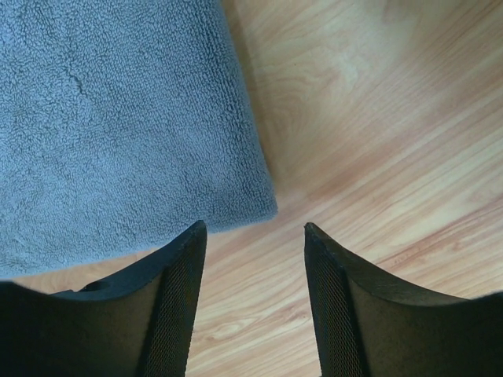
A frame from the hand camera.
Do you know how far the fingertips are from the grey terry-cloth towel located at (130, 144)? (in centimetres) Roughly is fine. Digits only. 7
